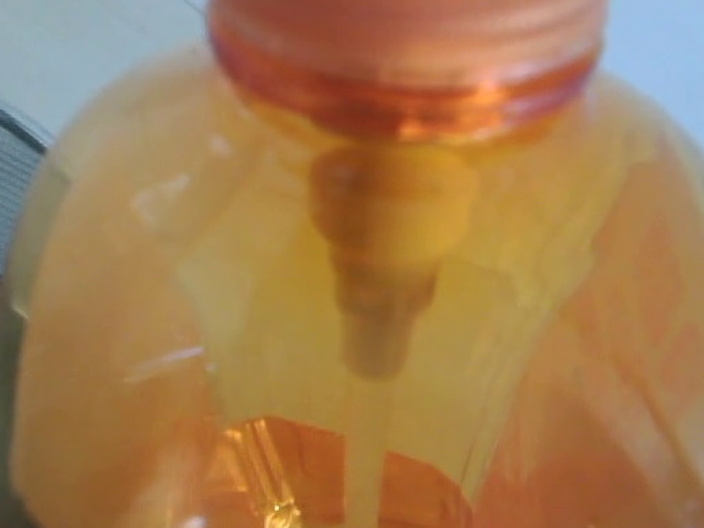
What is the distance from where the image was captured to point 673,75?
1.111 ft

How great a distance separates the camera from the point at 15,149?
0.222 metres

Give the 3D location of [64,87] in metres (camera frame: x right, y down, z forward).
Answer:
(-0.147, -0.091, 0.346)

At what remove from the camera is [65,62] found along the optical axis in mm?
358

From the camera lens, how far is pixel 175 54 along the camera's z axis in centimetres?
41.1

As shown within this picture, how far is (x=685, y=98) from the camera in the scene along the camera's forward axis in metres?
0.342

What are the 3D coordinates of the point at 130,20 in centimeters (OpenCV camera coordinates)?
(-13.3, -14.7, 40.6)

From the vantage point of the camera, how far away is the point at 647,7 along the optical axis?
32.7 cm

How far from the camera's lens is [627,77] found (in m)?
0.349

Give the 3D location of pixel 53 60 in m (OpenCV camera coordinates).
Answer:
(-0.157, -0.107, 0.355)

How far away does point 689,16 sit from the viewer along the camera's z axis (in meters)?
0.322

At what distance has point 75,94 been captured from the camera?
1.140 ft
